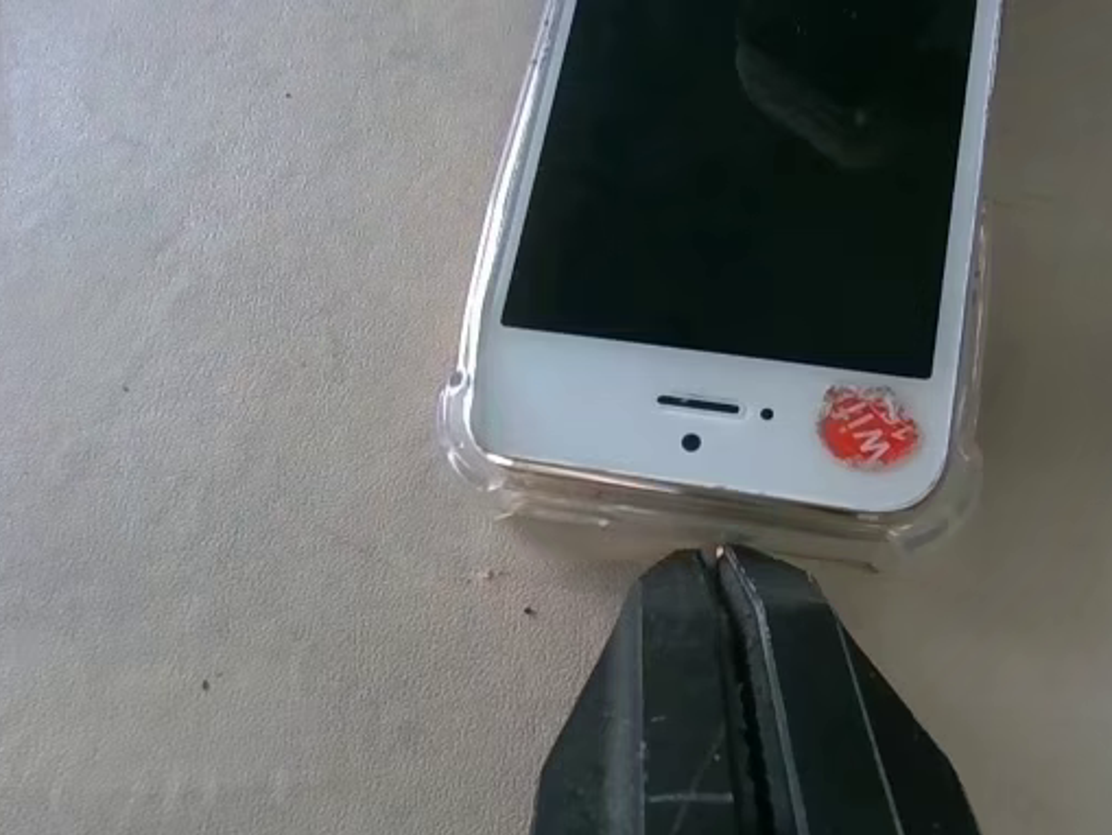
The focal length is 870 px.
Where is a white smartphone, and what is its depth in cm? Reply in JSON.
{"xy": [717, 304], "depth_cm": 10.3}
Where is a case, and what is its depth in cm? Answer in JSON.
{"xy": [649, 514], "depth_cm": 10.8}
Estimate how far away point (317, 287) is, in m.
0.128
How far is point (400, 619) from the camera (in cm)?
11.0
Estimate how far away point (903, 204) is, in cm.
10.4
